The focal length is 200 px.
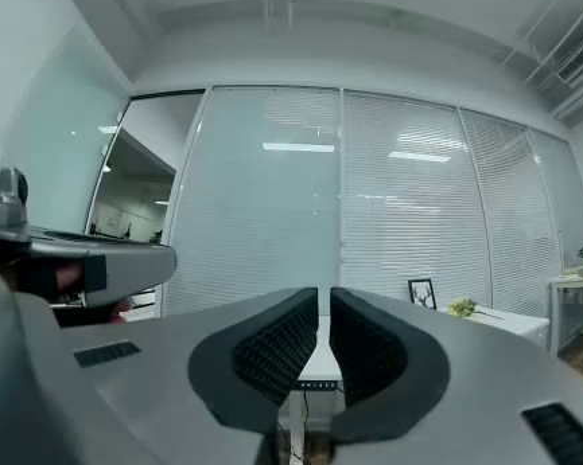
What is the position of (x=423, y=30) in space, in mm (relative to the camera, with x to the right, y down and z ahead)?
(1511, -2359, 1332)

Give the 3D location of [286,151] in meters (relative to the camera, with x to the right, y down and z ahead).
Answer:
(-0.048, -0.562, 1.340)

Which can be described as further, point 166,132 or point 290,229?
point 166,132

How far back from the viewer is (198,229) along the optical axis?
52.32 inches

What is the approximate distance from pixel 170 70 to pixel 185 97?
47.4 centimetres

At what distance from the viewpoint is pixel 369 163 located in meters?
1.267

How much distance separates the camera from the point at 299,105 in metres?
1.386

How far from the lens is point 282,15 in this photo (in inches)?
62.03

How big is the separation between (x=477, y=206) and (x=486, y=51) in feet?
7.816

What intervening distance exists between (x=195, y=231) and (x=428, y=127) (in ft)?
6.321

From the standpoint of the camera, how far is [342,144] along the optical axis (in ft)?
4.270

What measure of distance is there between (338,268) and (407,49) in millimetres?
2321

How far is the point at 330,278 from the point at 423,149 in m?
1.163

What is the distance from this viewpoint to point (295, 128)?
135.9cm

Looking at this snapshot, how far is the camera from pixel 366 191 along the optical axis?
1.243m

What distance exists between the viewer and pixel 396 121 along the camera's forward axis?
50.79 inches

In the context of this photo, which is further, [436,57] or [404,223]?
[436,57]

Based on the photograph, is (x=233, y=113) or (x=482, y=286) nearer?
(x=482, y=286)

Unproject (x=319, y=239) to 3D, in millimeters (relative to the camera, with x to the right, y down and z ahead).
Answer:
(170, 47, 1237)

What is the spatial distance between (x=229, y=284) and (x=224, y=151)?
91.4cm

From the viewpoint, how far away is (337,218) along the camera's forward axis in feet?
4.078
